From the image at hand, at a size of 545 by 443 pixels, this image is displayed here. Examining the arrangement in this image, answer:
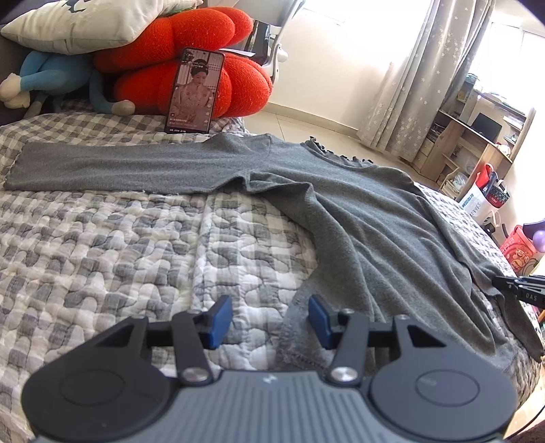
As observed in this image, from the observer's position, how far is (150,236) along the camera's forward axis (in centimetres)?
20.5

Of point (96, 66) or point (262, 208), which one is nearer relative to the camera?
point (262, 208)

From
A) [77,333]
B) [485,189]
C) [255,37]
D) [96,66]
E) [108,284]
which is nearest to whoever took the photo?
[77,333]

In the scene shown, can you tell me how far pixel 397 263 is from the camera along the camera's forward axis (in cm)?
24.8

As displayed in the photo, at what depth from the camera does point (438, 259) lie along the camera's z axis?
0.897ft

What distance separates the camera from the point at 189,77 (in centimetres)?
34.1

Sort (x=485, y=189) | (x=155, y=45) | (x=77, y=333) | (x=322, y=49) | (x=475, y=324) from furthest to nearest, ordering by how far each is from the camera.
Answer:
(x=322, y=49) > (x=485, y=189) > (x=155, y=45) > (x=475, y=324) > (x=77, y=333)

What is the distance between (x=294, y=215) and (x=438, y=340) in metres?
0.194

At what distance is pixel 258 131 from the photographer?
1.600 meters

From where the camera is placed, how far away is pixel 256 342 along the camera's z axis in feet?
0.499

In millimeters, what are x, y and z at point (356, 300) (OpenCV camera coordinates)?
(61, 42, 167)

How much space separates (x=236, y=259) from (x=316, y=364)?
0.333 feet

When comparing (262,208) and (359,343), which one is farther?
(262,208)

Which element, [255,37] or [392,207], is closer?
[392,207]

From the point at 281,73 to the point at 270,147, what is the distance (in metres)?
1.969

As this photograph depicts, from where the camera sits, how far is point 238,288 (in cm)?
18.0

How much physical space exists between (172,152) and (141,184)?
0.305 ft

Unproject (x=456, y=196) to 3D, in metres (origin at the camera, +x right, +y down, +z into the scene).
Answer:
(1.568, -0.364, 1.690)

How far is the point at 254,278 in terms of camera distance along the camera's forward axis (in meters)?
0.190

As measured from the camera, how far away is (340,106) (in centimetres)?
206.2

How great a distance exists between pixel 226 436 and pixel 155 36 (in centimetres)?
51.6

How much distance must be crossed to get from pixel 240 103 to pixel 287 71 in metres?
1.853

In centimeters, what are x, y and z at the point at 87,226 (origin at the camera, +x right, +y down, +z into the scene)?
(-16.8, -1.3, 19.2)
